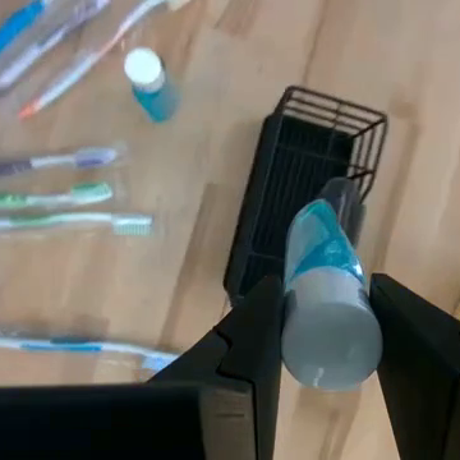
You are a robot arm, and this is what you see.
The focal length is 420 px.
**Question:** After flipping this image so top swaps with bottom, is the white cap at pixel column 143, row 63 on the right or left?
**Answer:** left

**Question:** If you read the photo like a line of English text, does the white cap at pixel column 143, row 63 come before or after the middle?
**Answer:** before

